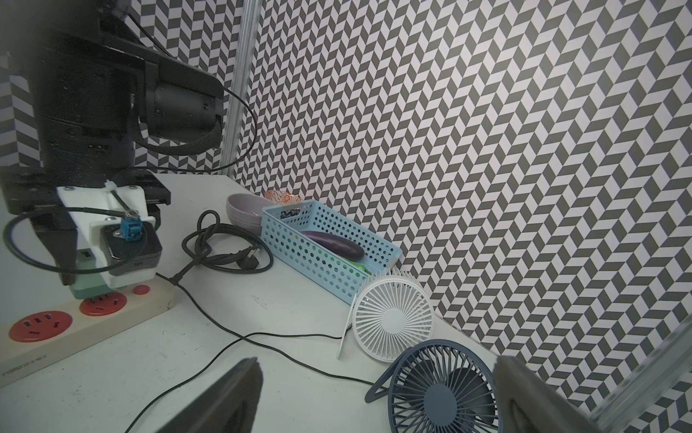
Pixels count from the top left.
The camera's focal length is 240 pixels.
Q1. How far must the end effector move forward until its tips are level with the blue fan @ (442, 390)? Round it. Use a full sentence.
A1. Along the tool axis, the blue fan @ (442, 390) sits beyond the tool tip by 4 inches.

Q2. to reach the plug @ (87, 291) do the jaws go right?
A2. no

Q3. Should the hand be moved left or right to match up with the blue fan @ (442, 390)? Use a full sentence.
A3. Relative to the end effector, the blue fan @ (442, 390) falls on the right.

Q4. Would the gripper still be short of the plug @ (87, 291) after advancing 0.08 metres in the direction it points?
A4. yes

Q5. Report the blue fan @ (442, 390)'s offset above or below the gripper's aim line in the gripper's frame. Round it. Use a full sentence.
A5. The gripper's vertical error to the blue fan @ (442, 390), expressed in its own frame, is 7 inches down.

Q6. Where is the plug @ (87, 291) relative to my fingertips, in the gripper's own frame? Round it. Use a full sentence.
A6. In the end effector's own frame, reaching the plug @ (87, 291) takes a move of 12 inches left, 4 inches down and 6 inches forward.

